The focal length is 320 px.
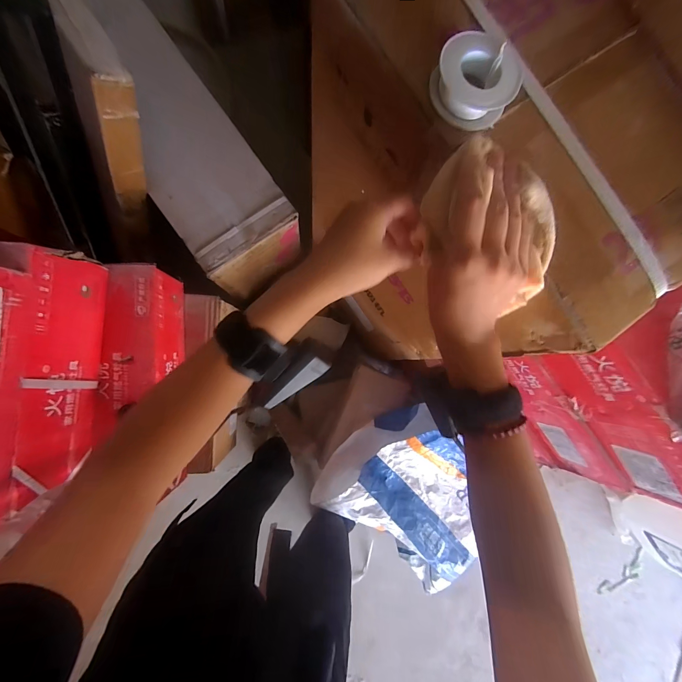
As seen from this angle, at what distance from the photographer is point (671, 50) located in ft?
0.900

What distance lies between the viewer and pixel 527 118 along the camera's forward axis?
0.272 m

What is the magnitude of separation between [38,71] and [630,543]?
2.247m

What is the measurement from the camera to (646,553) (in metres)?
1.272

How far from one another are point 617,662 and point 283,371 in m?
1.804

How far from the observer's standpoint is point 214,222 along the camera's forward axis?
0.795 meters

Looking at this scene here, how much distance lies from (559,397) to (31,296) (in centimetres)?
74.0

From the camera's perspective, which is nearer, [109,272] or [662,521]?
[109,272]

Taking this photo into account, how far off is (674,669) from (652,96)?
82.70 inches

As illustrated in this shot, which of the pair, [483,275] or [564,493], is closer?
[483,275]

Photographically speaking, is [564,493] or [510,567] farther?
[564,493]

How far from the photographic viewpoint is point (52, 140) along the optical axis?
0.647m

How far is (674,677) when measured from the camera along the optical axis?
4.189 feet

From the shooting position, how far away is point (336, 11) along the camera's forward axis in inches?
10.82

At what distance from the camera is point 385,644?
4.143 ft

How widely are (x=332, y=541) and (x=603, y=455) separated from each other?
56.1 centimetres

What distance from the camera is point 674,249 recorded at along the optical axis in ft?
0.901

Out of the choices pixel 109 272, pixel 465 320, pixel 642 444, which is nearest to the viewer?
pixel 465 320

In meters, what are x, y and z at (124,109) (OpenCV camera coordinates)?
(-0.376, -0.401, 0.556)

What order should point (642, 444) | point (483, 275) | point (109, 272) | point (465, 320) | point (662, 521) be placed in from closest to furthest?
1. point (483, 275)
2. point (465, 320)
3. point (642, 444)
4. point (109, 272)
5. point (662, 521)

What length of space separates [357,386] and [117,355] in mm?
575

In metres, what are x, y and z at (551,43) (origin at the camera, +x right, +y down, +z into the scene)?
(0.184, -0.259, 0.280)

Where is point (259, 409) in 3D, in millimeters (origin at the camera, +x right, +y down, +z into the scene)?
(-277, 233, 1091)
